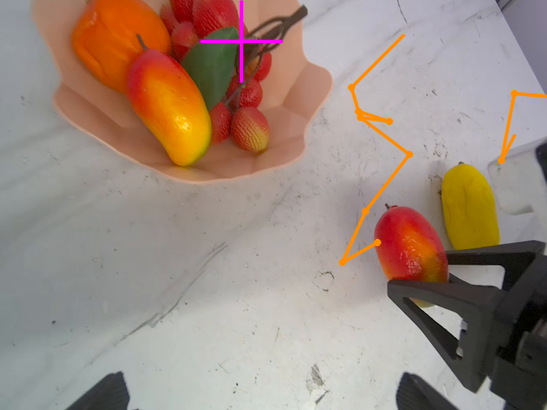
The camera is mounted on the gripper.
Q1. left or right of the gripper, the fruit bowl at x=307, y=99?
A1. From the hand's current position, the fruit bowl at x=307, y=99 is to the right.

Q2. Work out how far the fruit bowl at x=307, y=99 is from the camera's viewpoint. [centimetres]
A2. The z-distance from the camera to the fruit bowl at x=307, y=99 is 28.4cm.

